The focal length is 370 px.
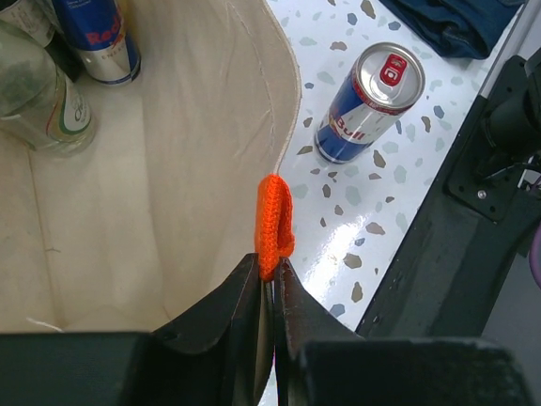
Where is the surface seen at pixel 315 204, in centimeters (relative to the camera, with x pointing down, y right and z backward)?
(0.1, 4.5, -36.7)

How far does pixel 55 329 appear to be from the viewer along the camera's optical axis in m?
0.309

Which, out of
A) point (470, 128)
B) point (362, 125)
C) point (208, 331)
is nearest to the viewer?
point (208, 331)

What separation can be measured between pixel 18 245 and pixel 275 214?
0.256m

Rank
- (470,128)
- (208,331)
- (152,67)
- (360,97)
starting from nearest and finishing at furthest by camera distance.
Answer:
1. (208,331)
2. (360,97)
3. (152,67)
4. (470,128)

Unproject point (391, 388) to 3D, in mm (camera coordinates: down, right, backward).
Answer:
(16, 10, -30)

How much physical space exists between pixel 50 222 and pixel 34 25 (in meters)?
0.161

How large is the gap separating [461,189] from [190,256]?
0.286 meters

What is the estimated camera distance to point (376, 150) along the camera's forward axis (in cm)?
38.6

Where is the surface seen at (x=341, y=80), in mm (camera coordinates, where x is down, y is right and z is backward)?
(-135, 78, -398)

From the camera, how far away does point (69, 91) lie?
293 millimetres

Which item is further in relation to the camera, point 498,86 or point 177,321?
point 498,86

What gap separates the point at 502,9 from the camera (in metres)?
0.392

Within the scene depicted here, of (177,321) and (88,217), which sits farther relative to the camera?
(88,217)

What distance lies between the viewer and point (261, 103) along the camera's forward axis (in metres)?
0.182

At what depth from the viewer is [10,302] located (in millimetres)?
268

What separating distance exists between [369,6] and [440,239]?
0.279m

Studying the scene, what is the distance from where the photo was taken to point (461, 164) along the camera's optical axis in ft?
1.255

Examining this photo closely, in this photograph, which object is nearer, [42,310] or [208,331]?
[208,331]

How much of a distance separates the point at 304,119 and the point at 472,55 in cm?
20.7

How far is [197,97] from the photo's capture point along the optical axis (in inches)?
10.02

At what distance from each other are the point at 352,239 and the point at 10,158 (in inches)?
12.24

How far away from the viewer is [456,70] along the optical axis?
0.416m
